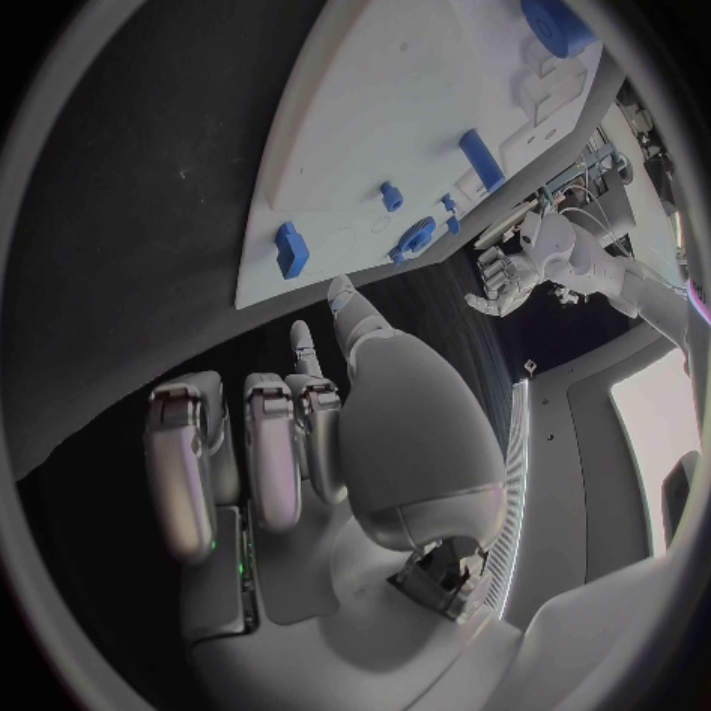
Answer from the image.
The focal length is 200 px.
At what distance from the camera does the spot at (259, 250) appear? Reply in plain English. From the viewpoint of this photo, the spot at (259, 250) is 12.9 centimetres away.
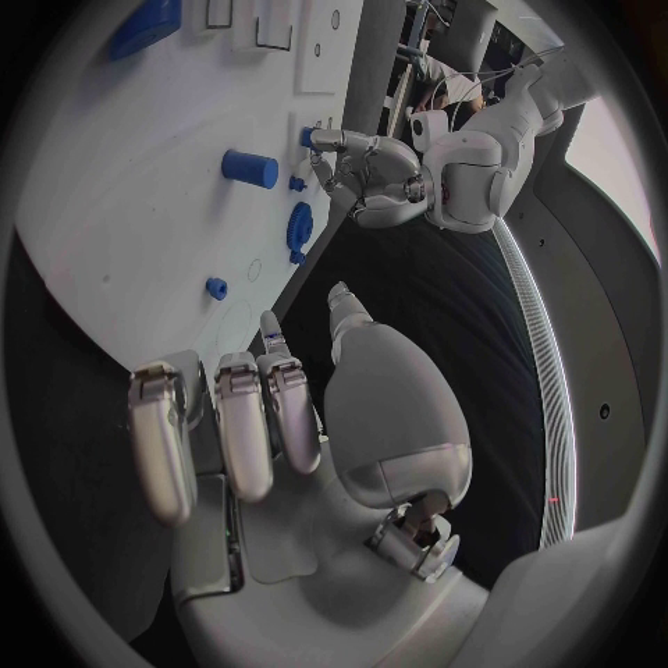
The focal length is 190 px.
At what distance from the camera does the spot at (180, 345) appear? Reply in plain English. From the viewpoint of this photo, the spot at (180, 345) is 11.5 centimetres away.
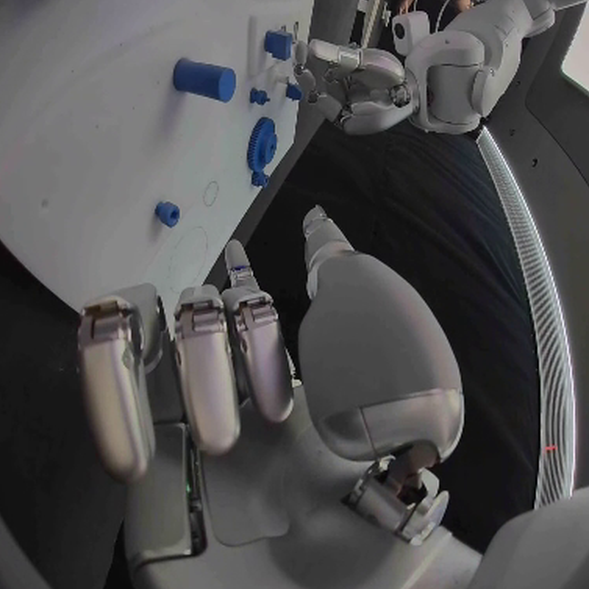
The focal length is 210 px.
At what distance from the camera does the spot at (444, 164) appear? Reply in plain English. From the viewpoint of this photo, the spot at (444, 164) is 123.6 centimetres away.
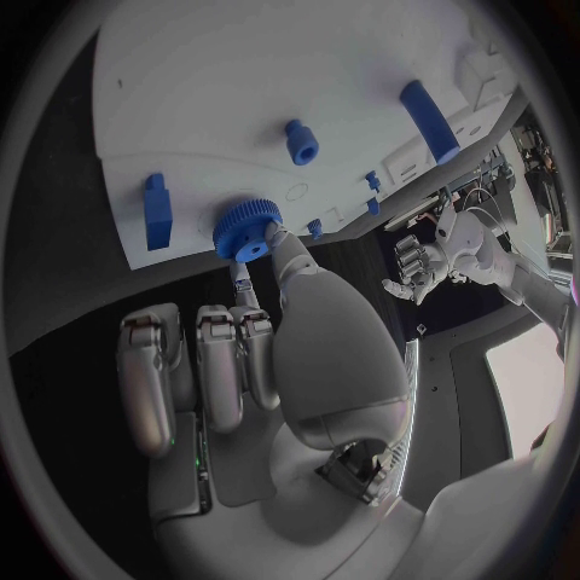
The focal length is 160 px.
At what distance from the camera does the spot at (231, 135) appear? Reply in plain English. From the viewpoint of this photo, the spot at (231, 135) is 5.2 centimetres away.
